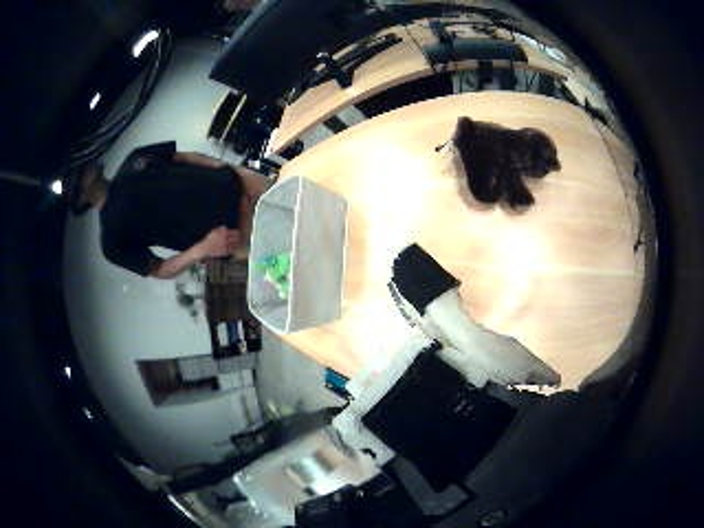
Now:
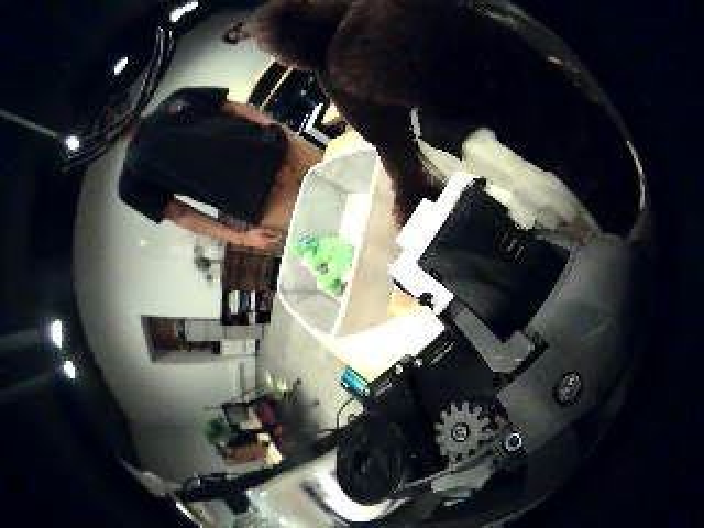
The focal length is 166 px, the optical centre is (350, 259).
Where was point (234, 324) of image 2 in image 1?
[226, 356]
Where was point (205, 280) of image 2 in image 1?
[191, 316]
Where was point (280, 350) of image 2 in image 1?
[277, 375]
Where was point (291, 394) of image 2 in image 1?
[295, 415]
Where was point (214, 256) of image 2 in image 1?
[195, 291]
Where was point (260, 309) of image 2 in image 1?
[249, 337]
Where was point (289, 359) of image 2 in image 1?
[287, 382]
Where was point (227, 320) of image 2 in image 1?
[219, 353]
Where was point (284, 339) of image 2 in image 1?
[279, 363]
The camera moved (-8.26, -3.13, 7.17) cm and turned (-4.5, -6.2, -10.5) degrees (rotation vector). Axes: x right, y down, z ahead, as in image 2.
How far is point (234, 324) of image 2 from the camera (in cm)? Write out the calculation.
In image 1: (226, 356)
Lens distortion: too large to triangulate
Depth by eye ≈ 220.6 cm
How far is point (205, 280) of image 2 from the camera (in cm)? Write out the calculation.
In image 1: (191, 316)
Lens distortion: too large to triangulate
Depth by eye ≈ 188.9 cm
